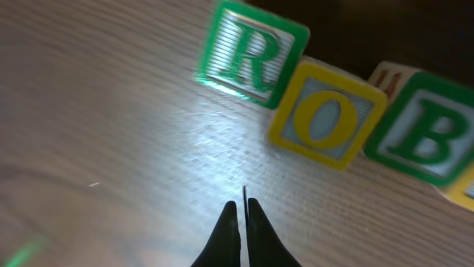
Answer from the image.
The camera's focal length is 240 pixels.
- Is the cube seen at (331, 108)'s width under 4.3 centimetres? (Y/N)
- Y
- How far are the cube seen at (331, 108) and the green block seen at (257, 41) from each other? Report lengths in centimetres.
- About 3.1 centimetres
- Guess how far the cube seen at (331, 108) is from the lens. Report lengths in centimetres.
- About 7.6 centimetres
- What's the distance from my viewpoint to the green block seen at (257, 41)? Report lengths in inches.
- About 2.9 inches
